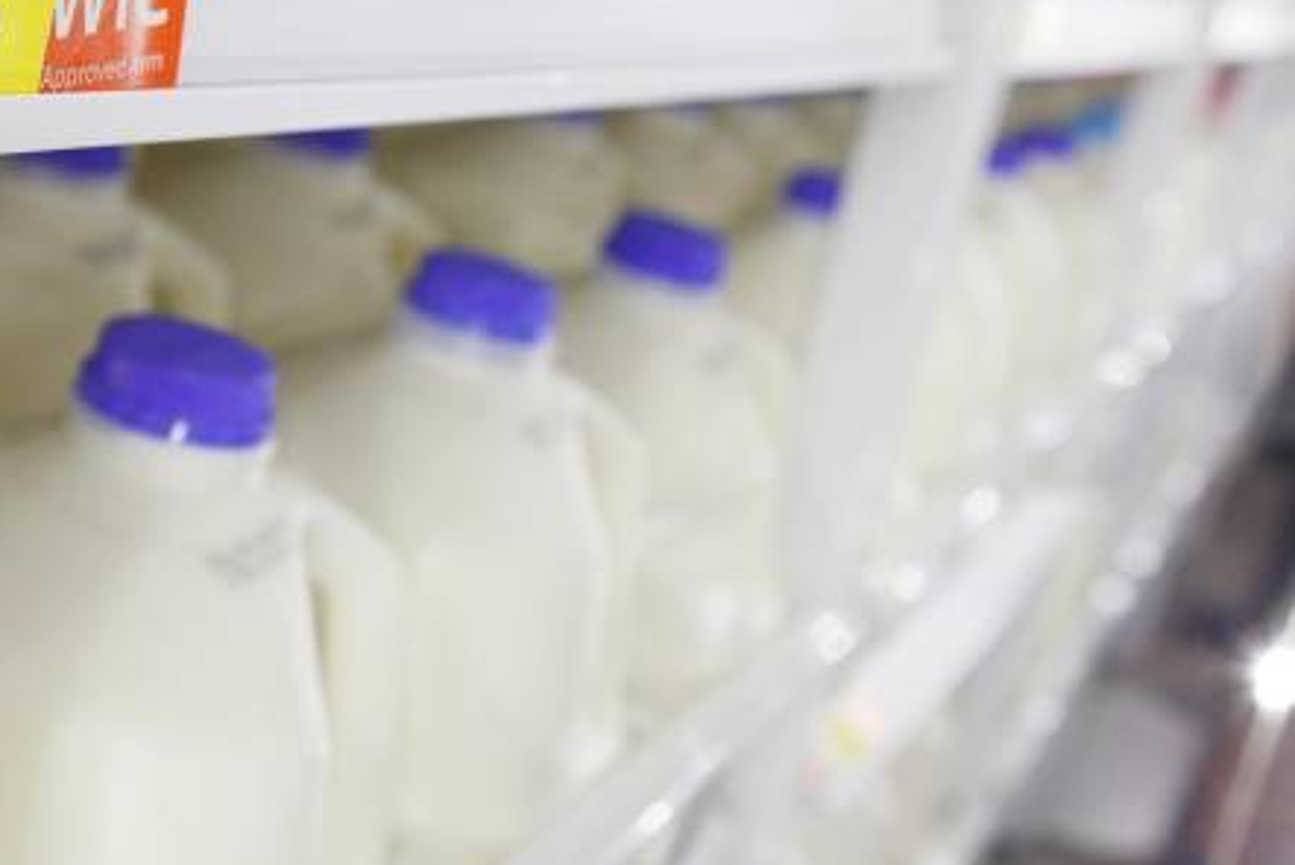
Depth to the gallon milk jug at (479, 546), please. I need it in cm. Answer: About 110.5 cm
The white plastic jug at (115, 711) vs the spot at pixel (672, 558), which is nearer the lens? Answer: The white plastic jug at (115, 711)
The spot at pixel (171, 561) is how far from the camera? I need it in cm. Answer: About 91.3 cm
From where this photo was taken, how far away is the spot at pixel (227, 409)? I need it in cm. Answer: About 93.9 cm
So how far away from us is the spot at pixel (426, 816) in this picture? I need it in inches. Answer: About 45.0 in
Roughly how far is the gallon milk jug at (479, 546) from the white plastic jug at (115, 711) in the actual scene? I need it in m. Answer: About 0.250 m
